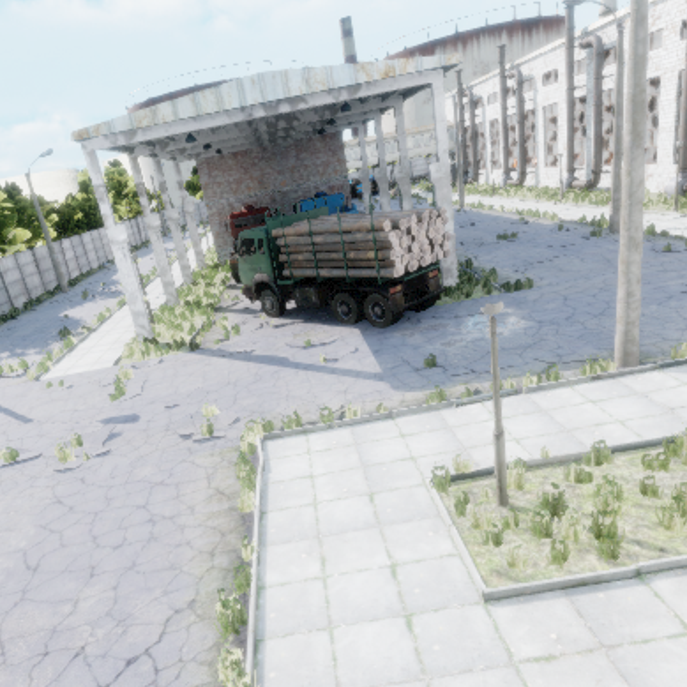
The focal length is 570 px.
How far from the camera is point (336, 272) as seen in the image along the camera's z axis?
20.3 metres

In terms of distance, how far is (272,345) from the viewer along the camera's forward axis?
20.2 metres

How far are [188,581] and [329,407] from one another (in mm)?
6391

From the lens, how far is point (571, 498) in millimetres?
9093

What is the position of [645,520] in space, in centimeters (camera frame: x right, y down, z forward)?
(433, 260, 838)

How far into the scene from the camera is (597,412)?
11.8 metres

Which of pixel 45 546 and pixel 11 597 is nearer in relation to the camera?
pixel 11 597

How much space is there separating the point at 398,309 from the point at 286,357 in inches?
162

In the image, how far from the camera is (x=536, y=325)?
17682mm

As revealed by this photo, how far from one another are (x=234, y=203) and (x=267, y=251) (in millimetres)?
21054

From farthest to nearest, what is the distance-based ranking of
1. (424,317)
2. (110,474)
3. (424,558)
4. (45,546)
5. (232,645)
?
1. (424,317)
2. (110,474)
3. (45,546)
4. (424,558)
5. (232,645)

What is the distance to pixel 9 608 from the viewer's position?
26.7ft

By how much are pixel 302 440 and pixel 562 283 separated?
13691 mm

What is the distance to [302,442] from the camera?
12.3m

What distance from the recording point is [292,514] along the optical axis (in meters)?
9.67

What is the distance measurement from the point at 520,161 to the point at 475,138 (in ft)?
45.1

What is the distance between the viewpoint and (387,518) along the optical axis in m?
9.21

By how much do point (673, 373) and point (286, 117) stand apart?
21489 millimetres

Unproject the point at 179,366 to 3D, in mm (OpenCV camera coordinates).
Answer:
(-5835, 859, 19461)

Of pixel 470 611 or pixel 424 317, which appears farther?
pixel 424 317

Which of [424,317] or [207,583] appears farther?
[424,317]

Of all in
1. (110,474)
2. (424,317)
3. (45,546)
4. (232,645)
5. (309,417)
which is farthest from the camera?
(424,317)

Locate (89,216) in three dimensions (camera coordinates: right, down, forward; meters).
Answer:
(-30.34, -14.85, 66.35)
